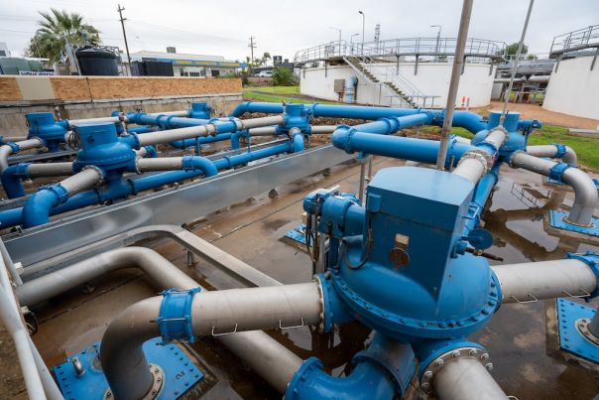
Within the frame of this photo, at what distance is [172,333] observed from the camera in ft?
6.33

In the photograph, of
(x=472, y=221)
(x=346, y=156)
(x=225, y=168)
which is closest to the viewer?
(x=472, y=221)

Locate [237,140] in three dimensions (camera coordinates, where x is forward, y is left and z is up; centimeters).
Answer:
(931, 190, 183)

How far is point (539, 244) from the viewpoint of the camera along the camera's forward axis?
15.9 feet

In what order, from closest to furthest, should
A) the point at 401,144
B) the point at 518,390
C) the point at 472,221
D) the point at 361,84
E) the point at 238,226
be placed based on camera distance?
1. the point at 518,390
2. the point at 472,221
3. the point at 401,144
4. the point at 238,226
5. the point at 361,84

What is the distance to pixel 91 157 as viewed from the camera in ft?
15.6

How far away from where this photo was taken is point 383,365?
202 cm

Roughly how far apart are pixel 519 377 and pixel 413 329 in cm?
186

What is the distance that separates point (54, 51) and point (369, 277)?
3386 cm

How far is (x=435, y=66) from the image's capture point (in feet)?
62.0

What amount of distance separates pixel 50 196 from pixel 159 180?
1932mm

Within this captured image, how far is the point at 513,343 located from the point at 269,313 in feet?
8.88

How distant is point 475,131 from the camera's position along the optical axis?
6555mm

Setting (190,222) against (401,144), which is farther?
(190,222)

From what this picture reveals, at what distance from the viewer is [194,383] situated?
2.66 metres

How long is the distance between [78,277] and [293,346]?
2.42 m

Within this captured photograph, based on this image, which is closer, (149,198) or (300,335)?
(300,335)

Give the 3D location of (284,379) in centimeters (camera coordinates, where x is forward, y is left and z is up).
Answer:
(226, 11, -133)

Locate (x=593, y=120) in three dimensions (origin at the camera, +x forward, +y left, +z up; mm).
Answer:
(15961, -15472, 4174)

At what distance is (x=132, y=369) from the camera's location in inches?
89.2

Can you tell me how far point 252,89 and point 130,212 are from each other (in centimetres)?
3172

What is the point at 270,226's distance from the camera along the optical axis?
546 centimetres

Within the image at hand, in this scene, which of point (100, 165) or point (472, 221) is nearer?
point (472, 221)
